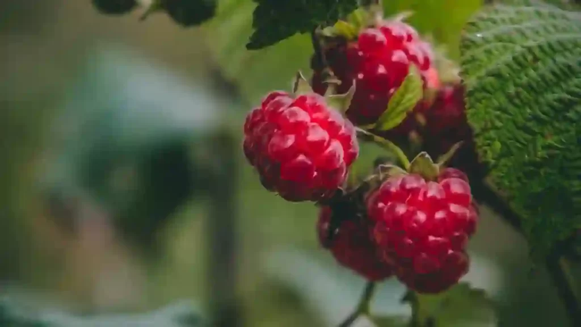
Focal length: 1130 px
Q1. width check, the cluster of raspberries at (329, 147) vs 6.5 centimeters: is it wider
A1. no

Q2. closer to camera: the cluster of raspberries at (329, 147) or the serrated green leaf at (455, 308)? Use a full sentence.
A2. Of the cluster of raspberries at (329, 147) and the serrated green leaf at (455, 308), the camera is closer to the cluster of raspberries.

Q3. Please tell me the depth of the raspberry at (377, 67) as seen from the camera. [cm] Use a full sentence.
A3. The raspberry at (377, 67) is at a depth of 19.7 centimeters.

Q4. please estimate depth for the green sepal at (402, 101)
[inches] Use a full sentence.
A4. The range from the camera to the green sepal at (402, 101) is 7.5 inches.

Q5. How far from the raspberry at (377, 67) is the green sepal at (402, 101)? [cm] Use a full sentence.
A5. The green sepal at (402, 101) and the raspberry at (377, 67) sit about 1.0 centimeters from each other.

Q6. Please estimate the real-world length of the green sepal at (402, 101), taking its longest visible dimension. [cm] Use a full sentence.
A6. Judging from the image, the green sepal at (402, 101) is about 1.2 centimeters long.

